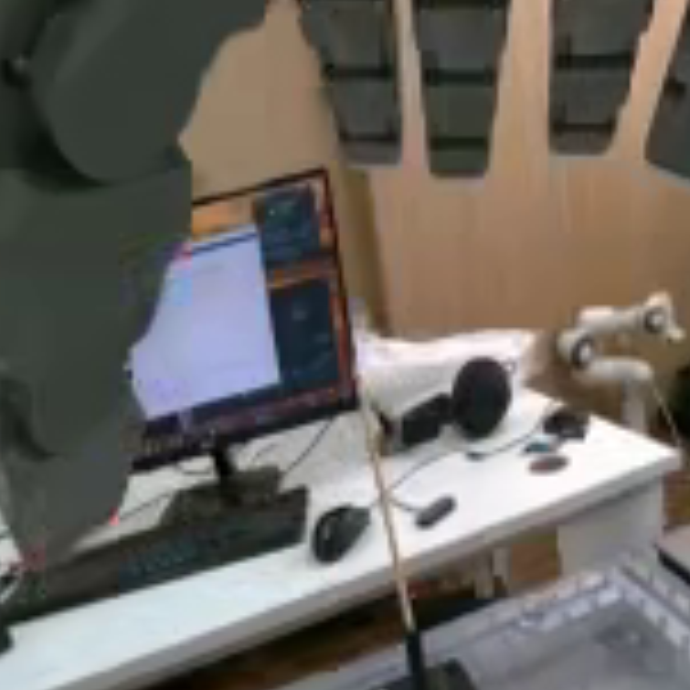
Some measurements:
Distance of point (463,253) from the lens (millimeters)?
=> 2623 millimeters
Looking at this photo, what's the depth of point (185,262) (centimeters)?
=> 109 centimeters
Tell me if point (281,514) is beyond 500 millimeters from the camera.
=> yes
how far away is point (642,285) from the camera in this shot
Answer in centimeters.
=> 281 centimeters
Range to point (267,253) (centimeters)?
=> 109 centimeters
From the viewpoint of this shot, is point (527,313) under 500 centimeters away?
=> yes
